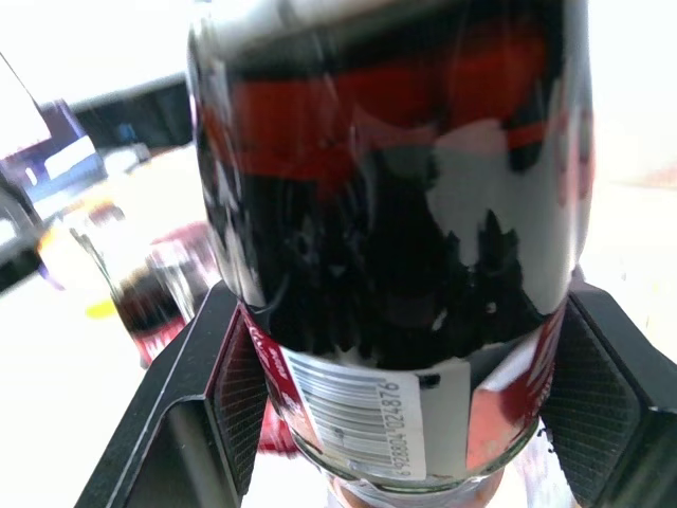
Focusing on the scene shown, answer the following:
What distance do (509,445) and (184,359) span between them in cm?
5.2

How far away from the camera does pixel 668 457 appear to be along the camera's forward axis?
0.177 feet

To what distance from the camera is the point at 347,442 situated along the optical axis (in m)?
0.062

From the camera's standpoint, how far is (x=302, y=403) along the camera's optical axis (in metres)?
0.062

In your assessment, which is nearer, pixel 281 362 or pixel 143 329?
pixel 281 362

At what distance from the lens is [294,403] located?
0.207ft

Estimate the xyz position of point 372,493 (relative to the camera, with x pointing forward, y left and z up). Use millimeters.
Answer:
(71, -7, -41)

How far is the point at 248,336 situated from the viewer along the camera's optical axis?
0.068 m

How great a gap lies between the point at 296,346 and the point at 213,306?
2.3 cm

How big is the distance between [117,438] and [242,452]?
0.79 inches

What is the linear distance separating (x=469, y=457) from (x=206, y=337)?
1.75 inches

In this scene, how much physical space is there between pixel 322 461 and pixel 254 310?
1.22 inches

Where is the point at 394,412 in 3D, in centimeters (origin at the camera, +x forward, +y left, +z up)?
(5.5, -0.8, -2.1)

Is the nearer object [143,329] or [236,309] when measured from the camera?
[236,309]

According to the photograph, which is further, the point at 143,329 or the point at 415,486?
the point at 143,329

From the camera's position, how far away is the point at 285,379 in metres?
0.061

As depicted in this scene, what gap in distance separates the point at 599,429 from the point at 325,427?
0.041 metres

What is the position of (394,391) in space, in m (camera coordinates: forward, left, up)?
(0.053, -0.008, -0.018)

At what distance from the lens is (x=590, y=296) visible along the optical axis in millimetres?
69

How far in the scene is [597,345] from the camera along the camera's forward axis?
0.062m

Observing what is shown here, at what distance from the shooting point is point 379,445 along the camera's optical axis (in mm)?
60
